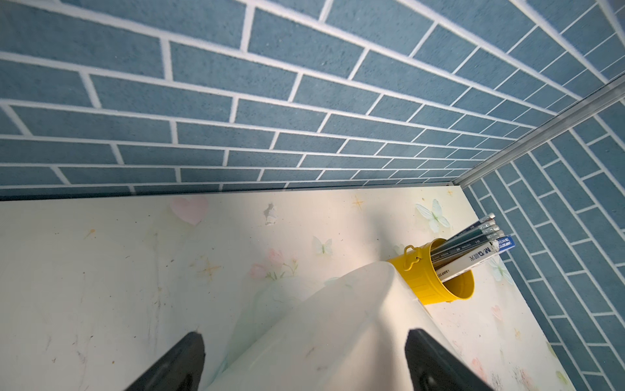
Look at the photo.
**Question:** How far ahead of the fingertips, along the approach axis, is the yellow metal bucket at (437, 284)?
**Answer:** approx. 0.188 m

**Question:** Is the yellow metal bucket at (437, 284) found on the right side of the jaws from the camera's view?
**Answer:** yes

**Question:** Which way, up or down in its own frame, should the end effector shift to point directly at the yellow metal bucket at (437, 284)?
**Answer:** down

